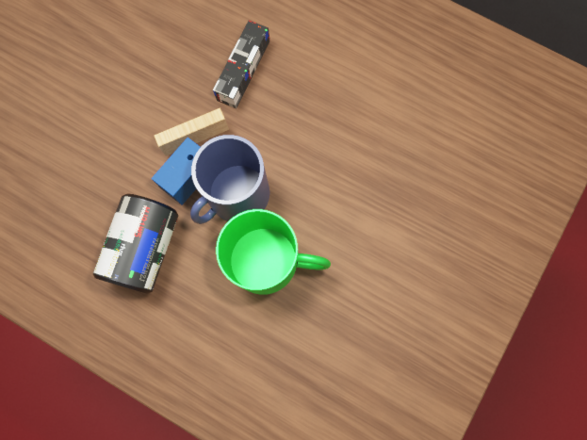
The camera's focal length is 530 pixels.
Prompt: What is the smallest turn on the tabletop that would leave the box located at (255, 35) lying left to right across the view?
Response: 66°

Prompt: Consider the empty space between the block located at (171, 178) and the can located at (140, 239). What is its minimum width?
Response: 1.4 cm

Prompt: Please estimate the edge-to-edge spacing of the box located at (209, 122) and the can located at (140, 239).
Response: 7.4 cm

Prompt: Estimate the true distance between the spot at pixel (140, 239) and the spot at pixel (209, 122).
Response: 18.1 cm

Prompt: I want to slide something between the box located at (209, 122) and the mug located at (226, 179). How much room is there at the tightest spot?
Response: 4.8 cm

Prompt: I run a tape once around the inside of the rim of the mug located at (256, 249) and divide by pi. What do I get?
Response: 8.9 cm

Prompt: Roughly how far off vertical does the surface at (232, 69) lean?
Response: 90°

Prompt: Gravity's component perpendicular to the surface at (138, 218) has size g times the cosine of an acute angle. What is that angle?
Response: 6°

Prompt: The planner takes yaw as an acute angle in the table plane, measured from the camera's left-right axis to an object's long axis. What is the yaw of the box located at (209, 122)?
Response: 24°

